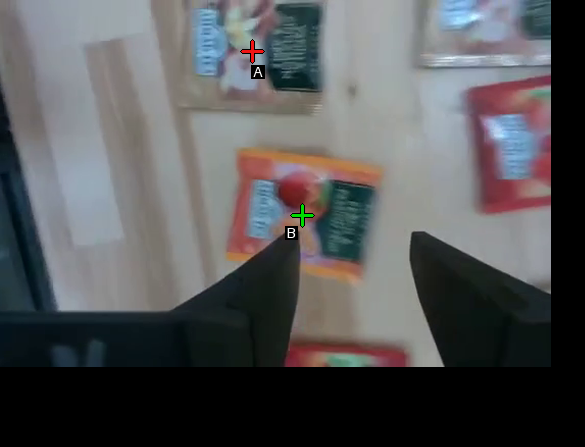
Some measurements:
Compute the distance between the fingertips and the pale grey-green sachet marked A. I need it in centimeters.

11.7 centimetres

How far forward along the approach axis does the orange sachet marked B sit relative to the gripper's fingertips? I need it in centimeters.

6.7 centimetres

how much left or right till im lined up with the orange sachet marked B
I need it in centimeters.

left by 2.2 centimetres

